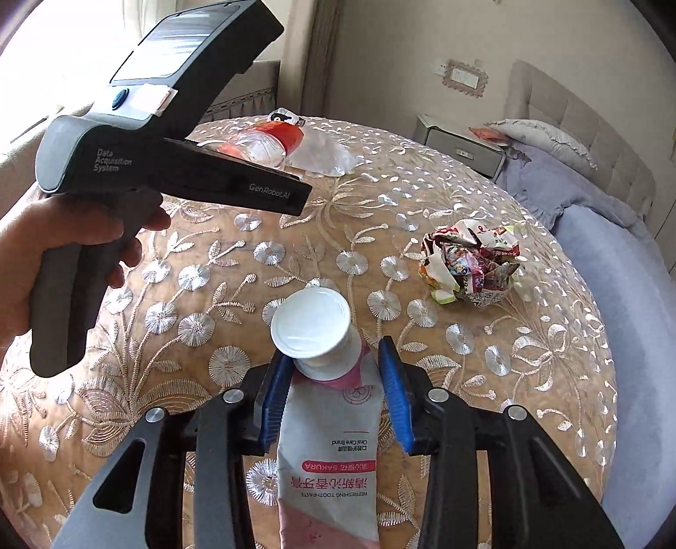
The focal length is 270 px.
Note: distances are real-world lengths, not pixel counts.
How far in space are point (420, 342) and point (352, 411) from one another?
7.3 centimetres

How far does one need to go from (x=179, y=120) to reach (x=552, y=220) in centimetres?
110.1

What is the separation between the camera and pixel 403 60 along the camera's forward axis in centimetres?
116.4

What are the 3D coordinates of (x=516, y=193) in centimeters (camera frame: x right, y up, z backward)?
(83.9, 38.7, -103.3)

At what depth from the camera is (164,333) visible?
0.139 metres

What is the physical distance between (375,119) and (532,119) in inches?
39.26

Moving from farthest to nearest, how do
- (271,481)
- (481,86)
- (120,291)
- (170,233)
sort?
(481,86) → (170,233) → (120,291) → (271,481)

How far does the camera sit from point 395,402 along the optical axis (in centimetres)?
7.9

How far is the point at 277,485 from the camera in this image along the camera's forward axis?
95 mm

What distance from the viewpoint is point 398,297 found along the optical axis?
0.618 feet

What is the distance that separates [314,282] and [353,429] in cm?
10.4

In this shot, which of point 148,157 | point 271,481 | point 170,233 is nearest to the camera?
point 148,157

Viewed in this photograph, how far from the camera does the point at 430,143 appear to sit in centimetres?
121.3

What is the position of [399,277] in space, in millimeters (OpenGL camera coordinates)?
(47, -2, -202)

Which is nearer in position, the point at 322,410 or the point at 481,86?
the point at 322,410

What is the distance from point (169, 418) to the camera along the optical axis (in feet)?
0.197

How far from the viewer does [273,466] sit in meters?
0.102

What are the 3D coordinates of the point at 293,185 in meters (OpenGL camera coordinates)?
(-0.023, 0.047, -0.136)

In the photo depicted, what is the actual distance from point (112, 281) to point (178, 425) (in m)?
0.094

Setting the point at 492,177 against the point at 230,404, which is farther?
the point at 492,177

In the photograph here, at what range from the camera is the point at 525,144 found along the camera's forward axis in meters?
1.044

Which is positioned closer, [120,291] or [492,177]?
[120,291]

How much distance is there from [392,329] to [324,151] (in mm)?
223
